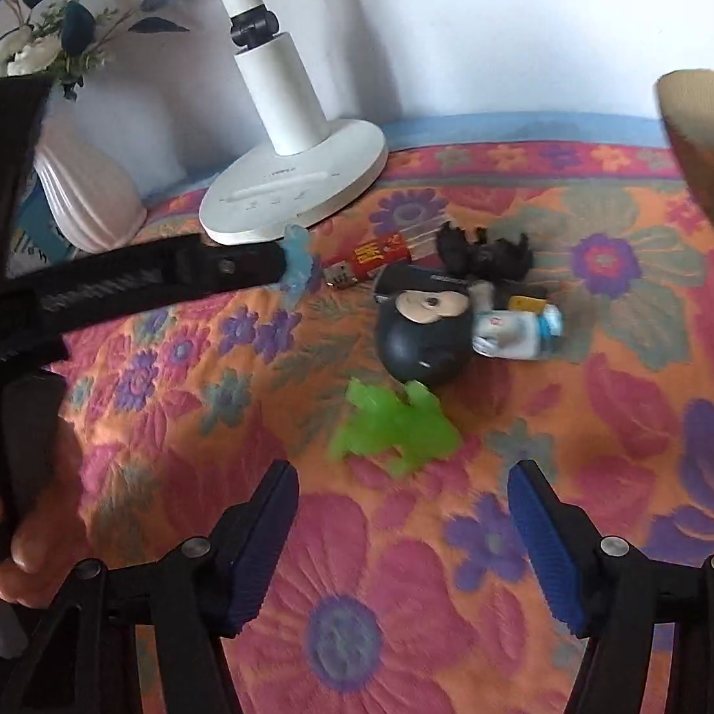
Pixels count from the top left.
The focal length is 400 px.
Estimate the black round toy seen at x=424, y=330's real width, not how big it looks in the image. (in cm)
3.4
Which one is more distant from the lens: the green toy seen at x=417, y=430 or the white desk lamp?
white desk lamp
